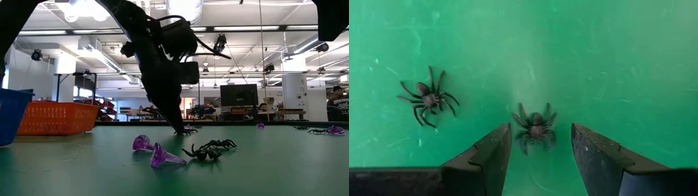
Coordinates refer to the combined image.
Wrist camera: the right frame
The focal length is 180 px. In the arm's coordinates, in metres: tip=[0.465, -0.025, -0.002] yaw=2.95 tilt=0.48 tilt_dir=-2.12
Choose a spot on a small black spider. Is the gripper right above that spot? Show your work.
Small black spider: pixel (535, 131)
Going straight down, the gripper lands at: (540, 130)
Gap right in the picture ~ -0.003 m
Gap up in the picture ~ -0.002 m
Picture right, in the arm's axes = (cos(yaw), sin(yaw)) = (cos(2.95), sin(2.95)) = (-0.982, 0.190)
Picture up, in the arm's axes = (-sin(yaw), cos(yaw)) = (-0.190, -0.982)
Move = gap right * picture right + gap up * picture up = -0.003 * (-0.982, 0.190) + (-0.002) * (-0.190, -0.982) = (0.003, 0.001) m
Target = tip + move = (0.465, -0.025) + (0.003, 0.001) = (0.468, -0.024) m
Length of the move = sqrt(0.003**2 + 0.001**2) = 0.003 m
Lined up (within 0.02 m)? 0.003 < 0.02, so yes
